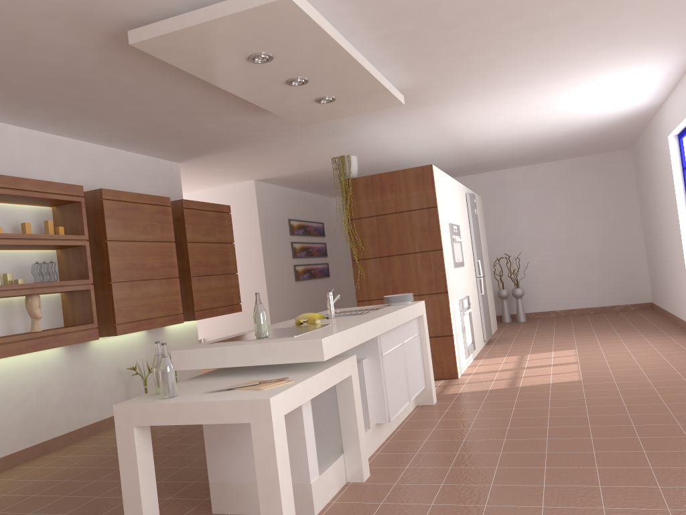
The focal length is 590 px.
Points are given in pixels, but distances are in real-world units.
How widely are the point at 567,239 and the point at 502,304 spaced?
4.79 feet

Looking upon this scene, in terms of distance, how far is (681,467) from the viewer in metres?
2.77

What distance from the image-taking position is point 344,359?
9.91 feet

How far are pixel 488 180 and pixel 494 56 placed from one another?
5.86m

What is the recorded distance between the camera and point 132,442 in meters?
2.45

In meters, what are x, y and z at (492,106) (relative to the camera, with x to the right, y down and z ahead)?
(1.43, -1.44, 5.67)

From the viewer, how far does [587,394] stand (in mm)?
4327

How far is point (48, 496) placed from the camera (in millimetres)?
3438

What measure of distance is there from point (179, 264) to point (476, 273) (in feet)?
11.8

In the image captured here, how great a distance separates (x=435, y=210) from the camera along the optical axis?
553 cm

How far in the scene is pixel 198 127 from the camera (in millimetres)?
5171

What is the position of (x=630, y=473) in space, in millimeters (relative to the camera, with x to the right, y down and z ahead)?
(1337, 1004, 2760)

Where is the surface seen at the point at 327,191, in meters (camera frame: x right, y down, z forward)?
(-0.25, -1.11, 9.99)

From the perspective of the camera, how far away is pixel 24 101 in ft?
13.3

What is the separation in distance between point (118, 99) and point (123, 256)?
4.44 feet

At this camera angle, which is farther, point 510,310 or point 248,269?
point 510,310

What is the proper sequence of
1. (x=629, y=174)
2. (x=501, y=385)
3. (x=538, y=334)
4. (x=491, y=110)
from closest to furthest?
(x=501, y=385), (x=491, y=110), (x=538, y=334), (x=629, y=174)

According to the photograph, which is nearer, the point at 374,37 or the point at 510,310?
the point at 374,37

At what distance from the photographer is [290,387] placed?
2.40 m

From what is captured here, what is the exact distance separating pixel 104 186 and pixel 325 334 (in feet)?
11.2

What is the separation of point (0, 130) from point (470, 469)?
4.03m

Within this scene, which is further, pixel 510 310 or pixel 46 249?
pixel 510 310

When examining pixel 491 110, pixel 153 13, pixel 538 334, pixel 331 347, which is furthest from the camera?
pixel 538 334
